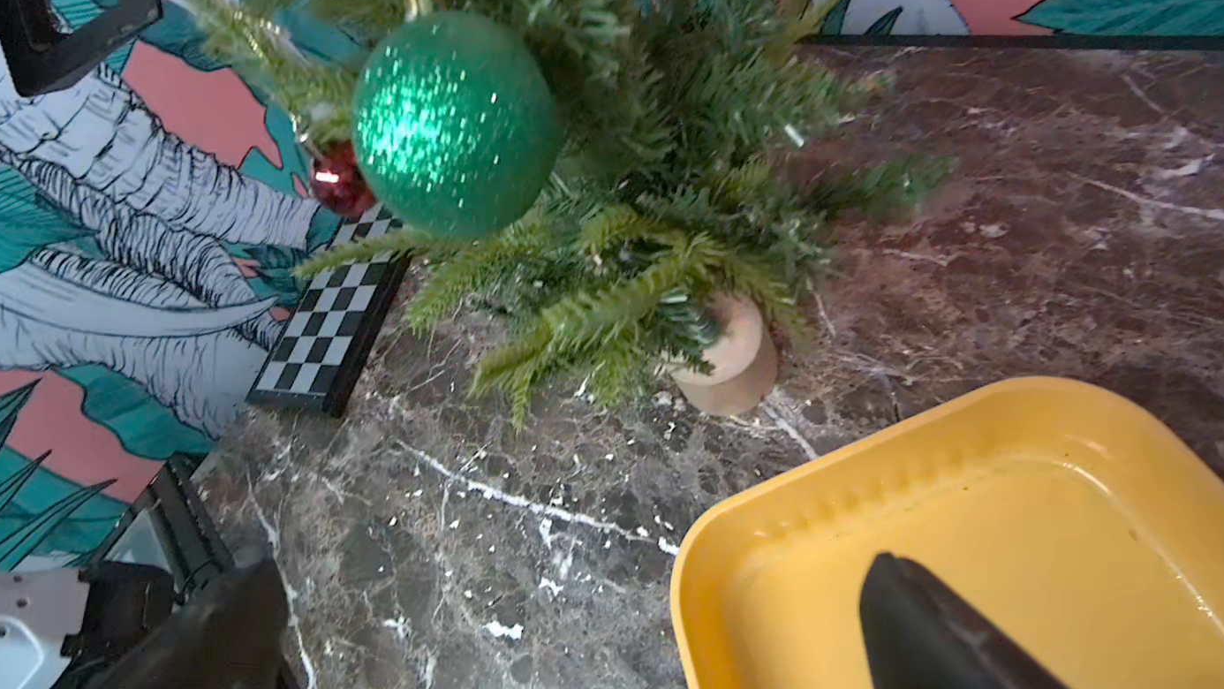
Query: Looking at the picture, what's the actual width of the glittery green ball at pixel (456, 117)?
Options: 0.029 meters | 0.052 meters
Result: 0.052 meters
